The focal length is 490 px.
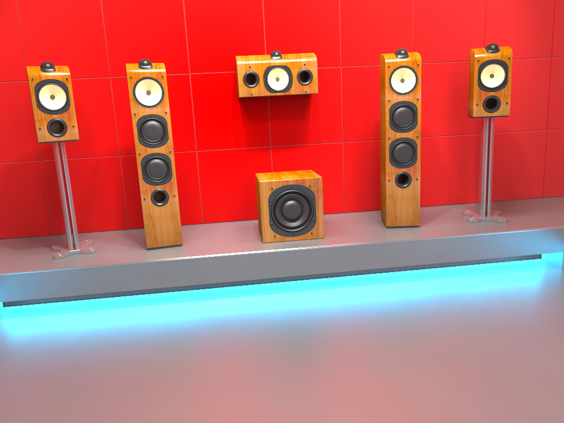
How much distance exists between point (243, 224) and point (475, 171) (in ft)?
5.63

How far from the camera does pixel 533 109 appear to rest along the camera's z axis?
3.48 meters

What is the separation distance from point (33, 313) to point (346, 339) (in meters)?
1.68

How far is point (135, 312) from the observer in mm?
2555

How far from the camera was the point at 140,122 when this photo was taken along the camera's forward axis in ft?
8.68

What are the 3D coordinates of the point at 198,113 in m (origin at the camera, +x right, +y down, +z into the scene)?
(-0.55, -0.64, 3.21)

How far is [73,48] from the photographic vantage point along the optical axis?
3043 mm

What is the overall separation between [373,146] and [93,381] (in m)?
2.31

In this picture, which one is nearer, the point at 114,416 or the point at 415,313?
the point at 114,416

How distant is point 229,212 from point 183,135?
1.99 ft

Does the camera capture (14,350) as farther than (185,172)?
No

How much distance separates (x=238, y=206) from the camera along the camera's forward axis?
3369mm

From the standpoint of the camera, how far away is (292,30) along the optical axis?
3175mm

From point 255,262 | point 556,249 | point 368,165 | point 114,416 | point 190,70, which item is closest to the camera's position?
point 114,416

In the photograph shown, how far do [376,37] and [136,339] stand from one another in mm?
2391

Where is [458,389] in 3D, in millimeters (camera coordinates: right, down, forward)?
(627, 633, 1736)

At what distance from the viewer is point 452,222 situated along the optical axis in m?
3.05

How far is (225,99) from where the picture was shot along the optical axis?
321cm

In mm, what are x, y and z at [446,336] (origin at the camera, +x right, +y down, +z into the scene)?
(715, 545, 2123)

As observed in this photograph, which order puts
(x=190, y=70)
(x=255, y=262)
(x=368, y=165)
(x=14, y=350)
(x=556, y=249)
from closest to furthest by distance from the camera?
(x=14, y=350) < (x=255, y=262) < (x=556, y=249) < (x=190, y=70) < (x=368, y=165)

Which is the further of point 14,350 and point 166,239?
point 166,239

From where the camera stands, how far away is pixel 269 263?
2.65 metres

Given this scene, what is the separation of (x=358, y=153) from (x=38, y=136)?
78.5 inches
